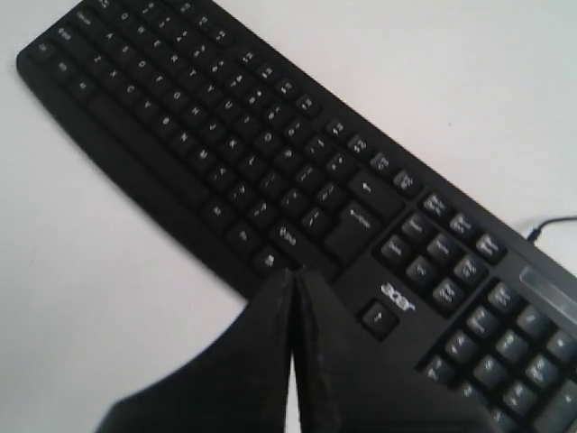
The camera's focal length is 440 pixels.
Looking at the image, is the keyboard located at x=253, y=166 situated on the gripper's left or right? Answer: left
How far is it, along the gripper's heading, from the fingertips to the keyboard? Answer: 18.0 centimetres
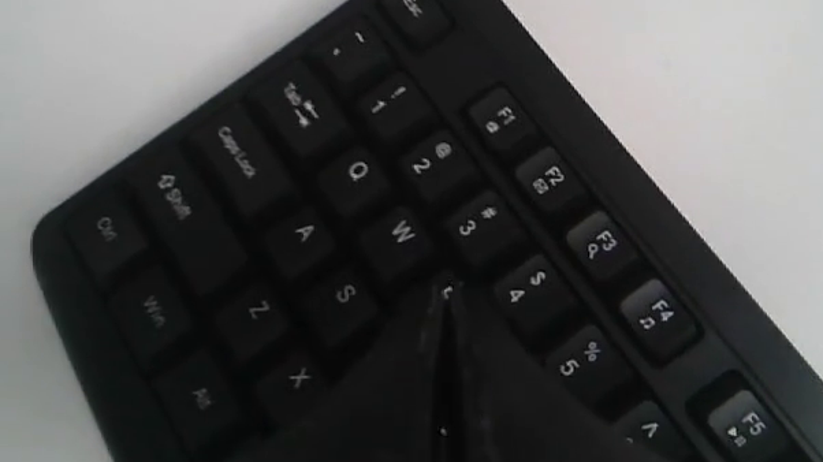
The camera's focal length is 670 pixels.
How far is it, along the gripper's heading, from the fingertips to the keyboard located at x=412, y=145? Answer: 5.7 centimetres
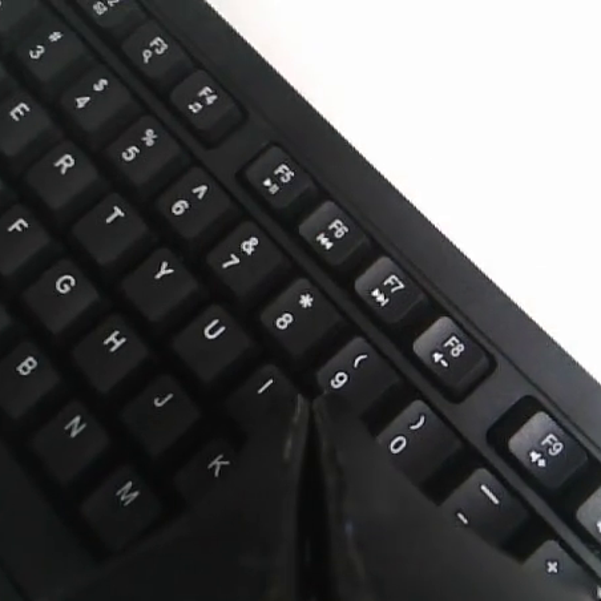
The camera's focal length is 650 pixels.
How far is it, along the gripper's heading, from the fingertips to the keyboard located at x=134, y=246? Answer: 5.2 centimetres
